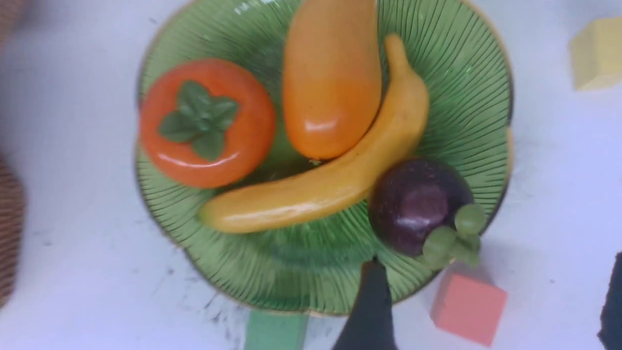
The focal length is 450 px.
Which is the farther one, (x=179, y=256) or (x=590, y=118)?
(x=179, y=256)

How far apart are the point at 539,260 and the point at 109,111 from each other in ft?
1.149

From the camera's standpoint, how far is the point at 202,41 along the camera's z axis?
1.105 ft

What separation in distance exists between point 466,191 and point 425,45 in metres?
0.117

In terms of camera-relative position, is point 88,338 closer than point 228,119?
No

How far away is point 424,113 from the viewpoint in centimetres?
30.0

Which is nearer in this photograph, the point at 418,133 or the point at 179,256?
the point at 418,133

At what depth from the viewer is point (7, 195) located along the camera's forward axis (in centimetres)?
37.1

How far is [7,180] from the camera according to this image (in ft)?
1.239

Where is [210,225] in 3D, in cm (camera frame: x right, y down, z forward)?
(-7.1, 3.6, 32.4)

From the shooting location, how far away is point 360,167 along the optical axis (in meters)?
0.293

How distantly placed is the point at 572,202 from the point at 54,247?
0.399 m

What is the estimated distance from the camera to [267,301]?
0.306m

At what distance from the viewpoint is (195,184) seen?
307 millimetres

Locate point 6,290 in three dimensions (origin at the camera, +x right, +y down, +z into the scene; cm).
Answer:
(-24.8, 9.4, 37.4)

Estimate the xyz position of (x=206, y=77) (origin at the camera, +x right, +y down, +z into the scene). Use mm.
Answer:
(-68, -63, 297)

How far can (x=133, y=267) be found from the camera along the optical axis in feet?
1.200

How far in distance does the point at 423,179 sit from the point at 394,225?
3.1 cm

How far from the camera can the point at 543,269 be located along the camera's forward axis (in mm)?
308

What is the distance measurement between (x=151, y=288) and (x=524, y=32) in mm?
338

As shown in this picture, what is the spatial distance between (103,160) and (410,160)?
0.257 metres
